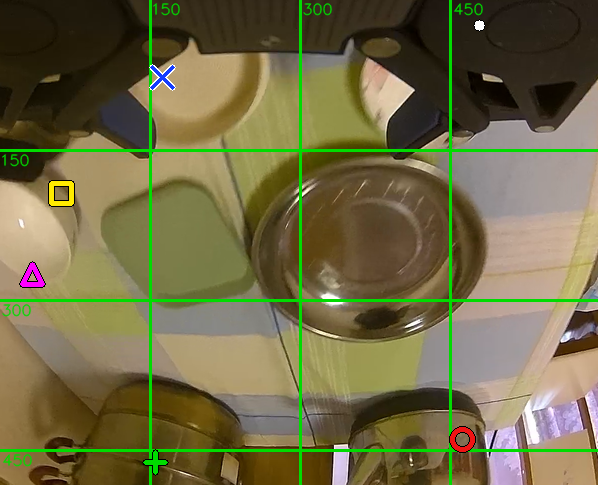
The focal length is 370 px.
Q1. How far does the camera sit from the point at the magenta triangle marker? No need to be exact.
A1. roughly 32 centimeters

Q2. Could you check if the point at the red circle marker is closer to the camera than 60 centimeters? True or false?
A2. true

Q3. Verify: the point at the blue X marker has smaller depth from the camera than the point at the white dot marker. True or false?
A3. false

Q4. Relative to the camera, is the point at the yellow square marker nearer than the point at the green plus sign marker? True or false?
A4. true

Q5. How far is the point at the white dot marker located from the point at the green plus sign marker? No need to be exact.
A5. roughly 54 centimeters

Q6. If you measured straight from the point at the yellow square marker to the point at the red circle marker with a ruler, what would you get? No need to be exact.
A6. roughly 57 centimeters

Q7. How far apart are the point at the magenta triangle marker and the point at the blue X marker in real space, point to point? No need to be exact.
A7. roughly 24 centimeters

